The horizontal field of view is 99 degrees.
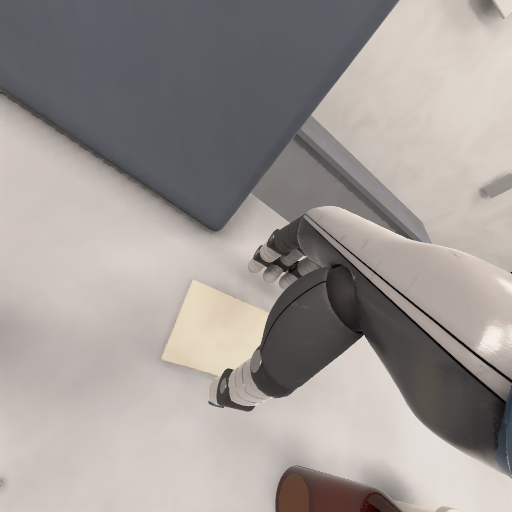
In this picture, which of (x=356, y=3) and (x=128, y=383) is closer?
(x=356, y=3)

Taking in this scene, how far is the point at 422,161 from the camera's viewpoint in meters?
2.419

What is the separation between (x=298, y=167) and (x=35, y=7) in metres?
1.694

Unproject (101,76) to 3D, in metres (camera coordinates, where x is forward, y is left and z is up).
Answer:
(0.211, 0.151, 0.175)

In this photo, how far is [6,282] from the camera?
0.181m

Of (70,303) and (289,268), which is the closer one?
(70,303)

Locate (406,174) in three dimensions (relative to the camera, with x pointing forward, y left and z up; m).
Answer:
(2.550, -1.773, 0.960)

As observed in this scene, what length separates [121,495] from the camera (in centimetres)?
16.0

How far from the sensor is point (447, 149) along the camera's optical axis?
2288mm

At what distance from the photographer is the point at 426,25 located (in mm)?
1760

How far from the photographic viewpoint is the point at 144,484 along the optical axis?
0.553ft

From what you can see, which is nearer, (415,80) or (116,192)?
(116,192)

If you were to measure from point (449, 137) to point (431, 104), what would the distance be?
0.406 metres

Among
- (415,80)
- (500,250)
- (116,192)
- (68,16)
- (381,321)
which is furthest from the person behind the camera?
(500,250)

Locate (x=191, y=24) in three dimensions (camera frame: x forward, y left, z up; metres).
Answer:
(0.169, 0.050, 0.181)

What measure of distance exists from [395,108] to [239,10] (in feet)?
9.099

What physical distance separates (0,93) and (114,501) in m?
0.432

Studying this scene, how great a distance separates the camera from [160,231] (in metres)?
0.284

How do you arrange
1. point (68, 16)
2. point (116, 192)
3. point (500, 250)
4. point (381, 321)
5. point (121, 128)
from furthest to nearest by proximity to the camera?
1. point (500, 250)
2. point (116, 192)
3. point (121, 128)
4. point (68, 16)
5. point (381, 321)

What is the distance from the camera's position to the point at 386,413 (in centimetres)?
35.0

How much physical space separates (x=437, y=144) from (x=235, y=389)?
3141mm

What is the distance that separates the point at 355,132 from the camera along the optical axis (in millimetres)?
2389

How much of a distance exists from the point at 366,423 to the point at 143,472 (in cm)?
30.0
